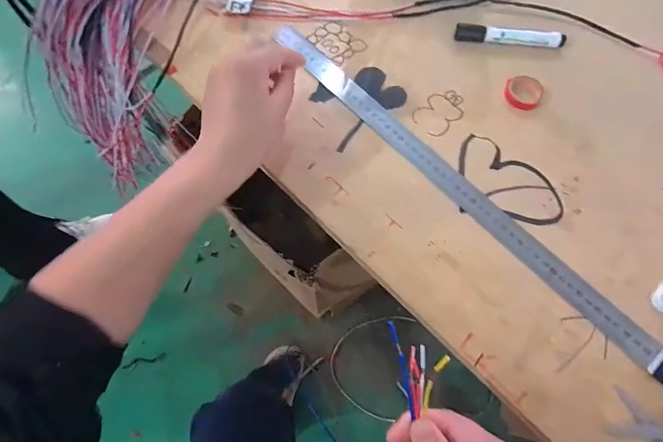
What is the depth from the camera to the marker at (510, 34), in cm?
45.7
